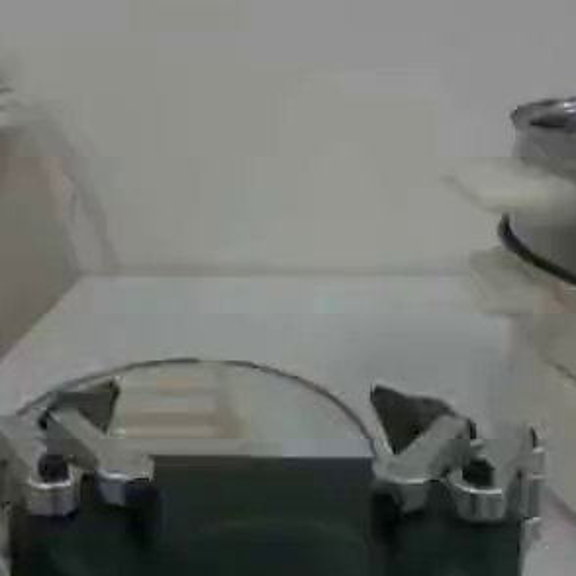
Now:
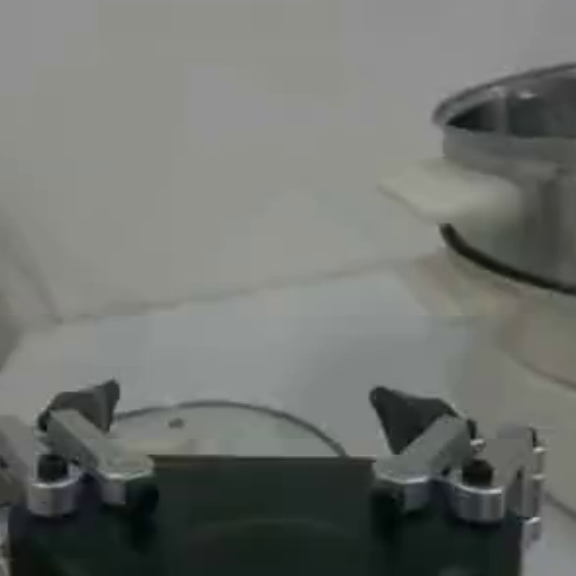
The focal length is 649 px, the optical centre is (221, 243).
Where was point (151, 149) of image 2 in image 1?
[231, 119]
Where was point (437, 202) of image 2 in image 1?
[496, 190]
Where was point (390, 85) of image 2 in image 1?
[478, 91]
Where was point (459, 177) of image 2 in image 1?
[523, 172]
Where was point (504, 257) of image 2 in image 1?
[556, 257]
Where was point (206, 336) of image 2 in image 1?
[253, 305]
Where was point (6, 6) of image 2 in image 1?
out of view
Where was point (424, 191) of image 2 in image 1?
[488, 181]
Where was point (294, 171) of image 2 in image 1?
[367, 162]
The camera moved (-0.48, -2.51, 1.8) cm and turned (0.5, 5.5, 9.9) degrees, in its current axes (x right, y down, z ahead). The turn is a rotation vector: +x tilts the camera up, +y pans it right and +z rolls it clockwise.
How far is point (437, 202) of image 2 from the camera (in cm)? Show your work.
Match in image 1: (496, 190)
Lens distortion: small
With the camera's turn undone = (496, 190) rotated by (-0.5, -5.5, -9.9) degrees = (413, 158)
Parallax in y = 158 − 202 = -44 px
Pixels from centre = 158 − 243 = -85 px
Depth = (focal length × move down − pixels from centre × move ahead) ÷ parallax = (649 × (-2.51) − (-85) × 1.8) ÷ (-44) = (-1628.99 − (-153)) ÷ (-44) = -1475.99 ÷ (-44) = 33.5 cm
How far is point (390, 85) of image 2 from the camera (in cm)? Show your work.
Match in image 1: (478, 91)
Lens distortion: small
With the camera's turn undone = (478, 91) rotated by (-0.5, -5.5, -9.9) degrees = (380, 66)
Parallax in y = 66 − 85 = -19 px
Pixels from centre = 66 − 243 = -177 px
Depth = (focal length × move down − pixels from centre × move ahead) ÷ parallax = (649 × (-2.51) − (-177) × 1.8) ÷ (-19) = (-1628.99 − (-318.6)) ÷ (-19) = -1310.39 ÷ (-19) = 69.0 cm
